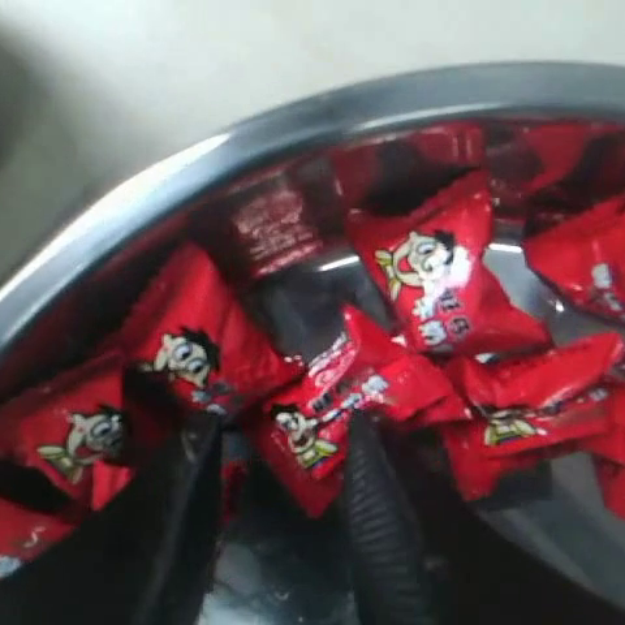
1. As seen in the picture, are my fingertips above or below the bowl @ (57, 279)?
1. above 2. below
2
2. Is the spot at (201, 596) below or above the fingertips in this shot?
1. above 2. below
2
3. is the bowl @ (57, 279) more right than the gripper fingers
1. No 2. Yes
1
